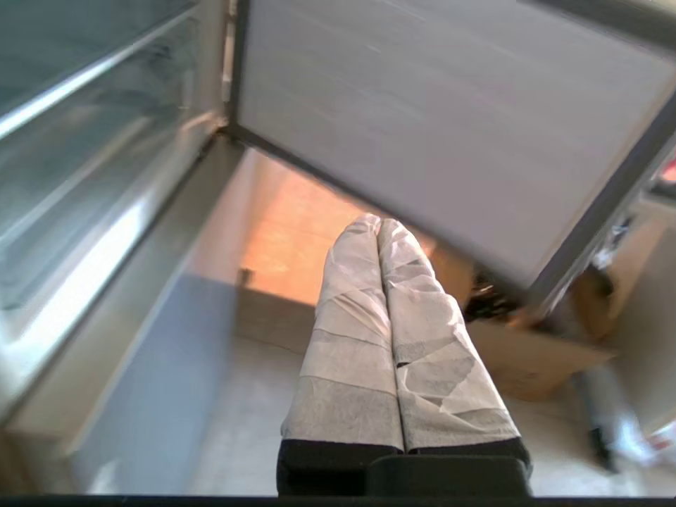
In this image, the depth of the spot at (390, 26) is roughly 613 mm.
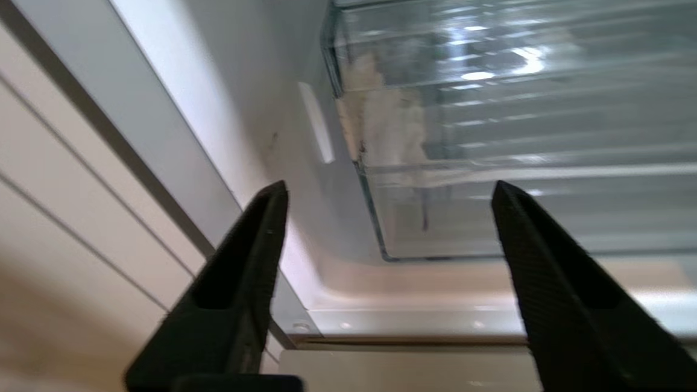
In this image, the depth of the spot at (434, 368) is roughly 225 mm.
